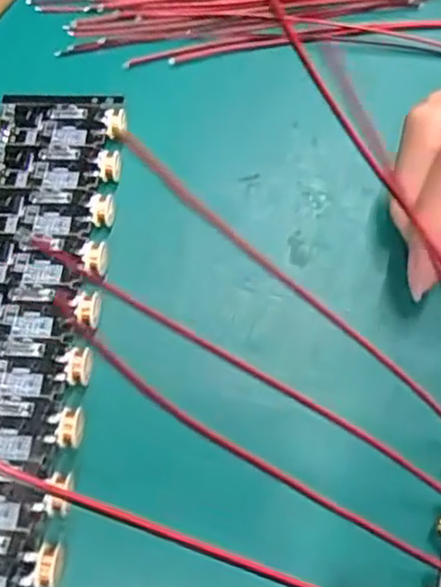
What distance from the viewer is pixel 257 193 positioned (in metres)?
0.22

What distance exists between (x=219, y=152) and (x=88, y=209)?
0.05 m

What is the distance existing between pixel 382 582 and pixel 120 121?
5.89 inches

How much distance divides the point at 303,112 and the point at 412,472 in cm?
11.8

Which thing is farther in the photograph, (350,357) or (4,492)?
(350,357)

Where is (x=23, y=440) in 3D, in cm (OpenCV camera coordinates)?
(-5.1, 3.7, 18.6)

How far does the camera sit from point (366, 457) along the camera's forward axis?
0.19 m

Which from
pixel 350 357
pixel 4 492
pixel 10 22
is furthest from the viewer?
pixel 10 22

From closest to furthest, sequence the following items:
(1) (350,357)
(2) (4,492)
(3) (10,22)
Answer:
(2) (4,492) < (1) (350,357) < (3) (10,22)

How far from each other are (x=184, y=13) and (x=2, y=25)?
66 millimetres

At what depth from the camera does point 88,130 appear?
218 millimetres

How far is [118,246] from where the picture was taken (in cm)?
20.7

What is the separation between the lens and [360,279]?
209 mm

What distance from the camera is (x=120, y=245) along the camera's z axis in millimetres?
207

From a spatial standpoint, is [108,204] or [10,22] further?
[10,22]

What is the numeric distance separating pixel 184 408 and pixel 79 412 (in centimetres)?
2.8

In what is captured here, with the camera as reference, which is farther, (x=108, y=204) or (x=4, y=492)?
(x=108, y=204)

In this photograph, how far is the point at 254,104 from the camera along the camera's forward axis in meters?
0.23

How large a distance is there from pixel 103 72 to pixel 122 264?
7.4 cm

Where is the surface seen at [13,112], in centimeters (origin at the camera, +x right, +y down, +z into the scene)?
(-6.9, -6.0, 22.1)

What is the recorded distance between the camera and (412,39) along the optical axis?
0.787ft

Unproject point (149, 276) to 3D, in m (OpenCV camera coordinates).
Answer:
(-0.021, -0.006, 0.205)

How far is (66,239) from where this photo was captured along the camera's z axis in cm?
20.5
